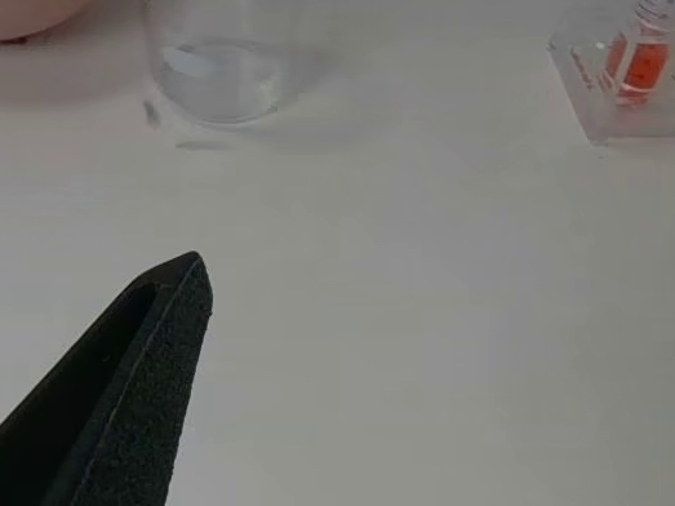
Looking at this photo, what's the depth of the surface at (87, 0)? [centimeters] Round it. Write numbers in words.
Answer: Forty-six centimetres
Tell me the distance from the camera to the surface at (518, 493). [centimeters] Round it. Write numbers in words.
Answer: Thirty-two centimetres
What's the depth of the surface at (385, 240) in this frame? [centimeters] Round it. Write numbers in words.
Answer: Forty centimetres
Depth check: is the surface at (369, 18) in front of the surface at (26, 444) from the camera's point of view? Return a boolean.
Answer: False
Taking 22 centimetres as the threshold, is the surface at (451, 464) beyond it from the camera? Return a boolean.
Answer: True
camera to the surface at (587, 386) distance pls
[centimeters] Round it. Write numbers in words.
Answer: Thirty-six centimetres
